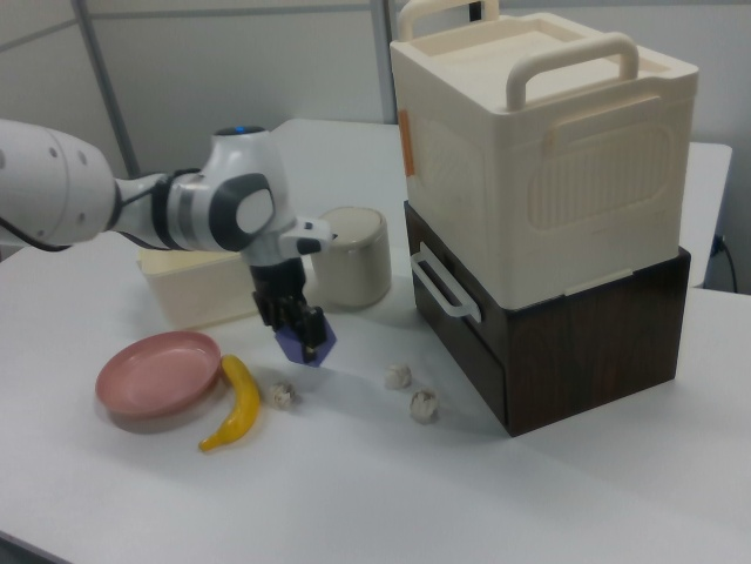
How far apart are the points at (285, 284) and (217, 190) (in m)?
0.194
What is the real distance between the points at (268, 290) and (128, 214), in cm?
21.7
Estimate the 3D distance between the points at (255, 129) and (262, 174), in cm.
5.7
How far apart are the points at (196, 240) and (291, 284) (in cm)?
17.3
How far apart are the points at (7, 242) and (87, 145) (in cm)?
11.6
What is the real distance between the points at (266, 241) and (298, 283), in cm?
8.6
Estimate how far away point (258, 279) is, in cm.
98.2
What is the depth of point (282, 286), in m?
0.980
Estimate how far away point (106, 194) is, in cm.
66.6
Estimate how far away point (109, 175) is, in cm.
67.4
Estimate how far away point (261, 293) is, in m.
0.993
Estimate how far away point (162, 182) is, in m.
0.875
